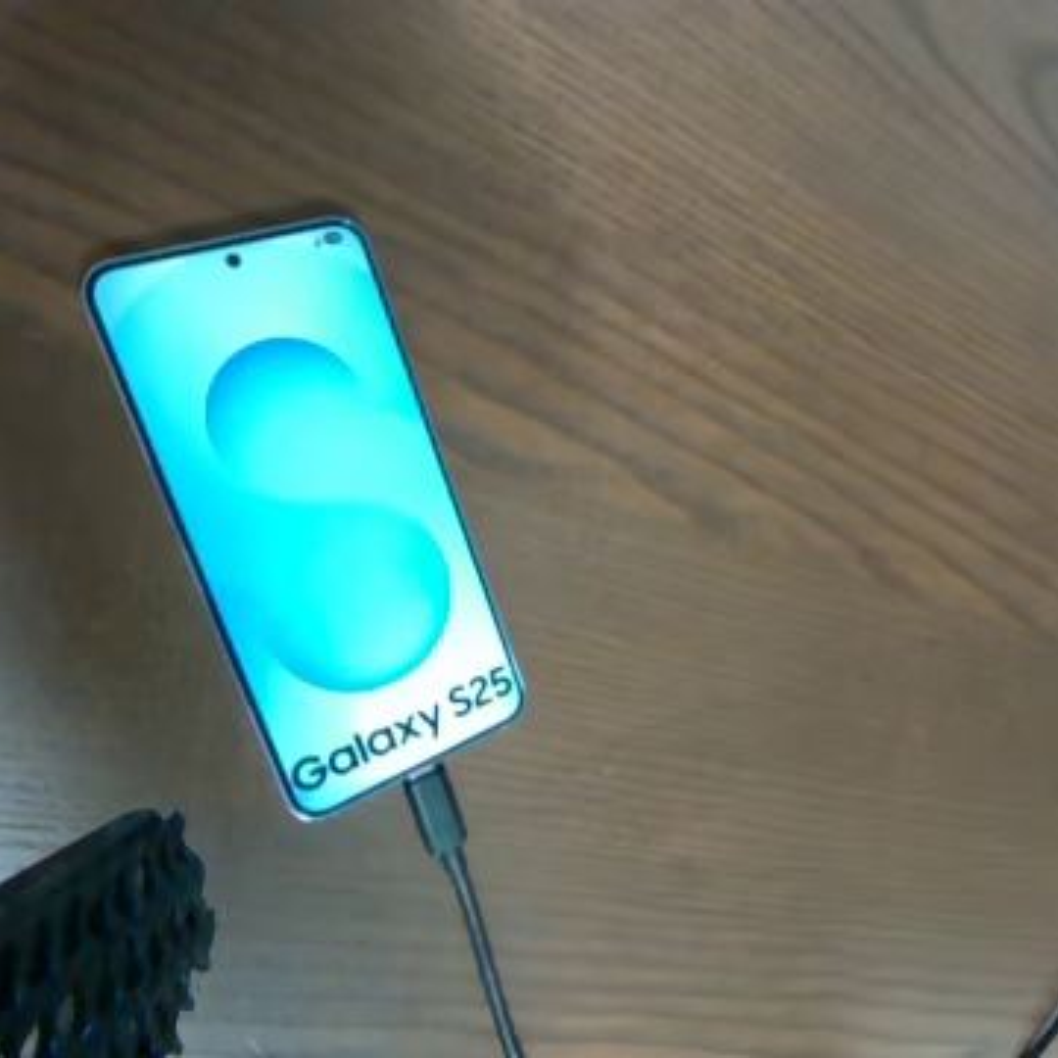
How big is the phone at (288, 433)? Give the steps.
Actual size ≈ 14.4 cm
Endpoints: (214, 241), (417, 764)
Apparent size = sqrt((417 - 214)^2 + (764 - 241)^2) = 561 px
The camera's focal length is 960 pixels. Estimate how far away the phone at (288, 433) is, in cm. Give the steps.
Distance from the camera = focal length * actual size / apparent size = 960 * 14.4 / 561 = 24.6 cm
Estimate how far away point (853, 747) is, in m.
0.365
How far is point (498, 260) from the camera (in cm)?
28.6
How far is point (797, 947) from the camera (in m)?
0.347
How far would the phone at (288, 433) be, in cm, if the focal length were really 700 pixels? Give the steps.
Distance from the camera = focal length * actual size / apparent size = 700 * 14.4 / 561 = 18.0 cm
